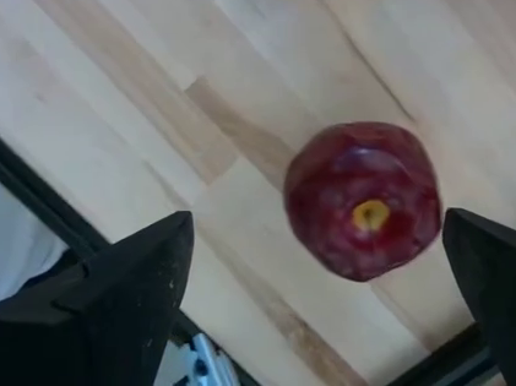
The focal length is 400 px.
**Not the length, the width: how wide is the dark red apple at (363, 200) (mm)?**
61 millimeters

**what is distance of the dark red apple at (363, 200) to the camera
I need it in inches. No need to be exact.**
6 inches

